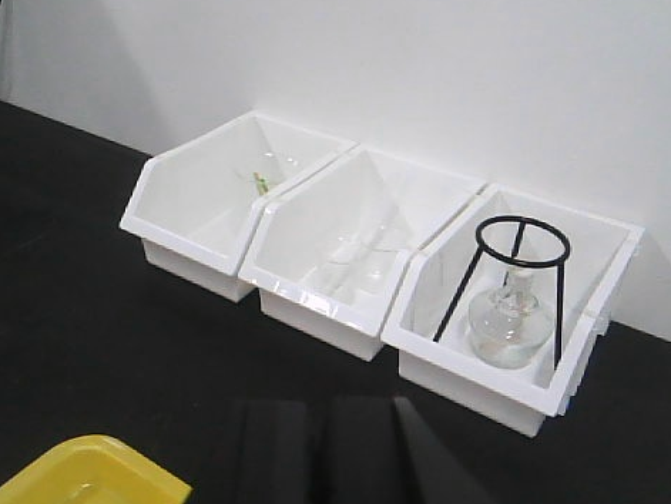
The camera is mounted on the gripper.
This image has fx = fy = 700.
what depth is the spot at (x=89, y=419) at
591 mm
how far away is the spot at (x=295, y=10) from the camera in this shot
794 mm
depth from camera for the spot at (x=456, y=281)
668 mm
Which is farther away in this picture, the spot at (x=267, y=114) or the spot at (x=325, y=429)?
the spot at (x=267, y=114)
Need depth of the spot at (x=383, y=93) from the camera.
782 mm
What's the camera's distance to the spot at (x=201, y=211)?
839 mm
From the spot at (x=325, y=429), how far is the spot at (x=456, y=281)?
576 mm
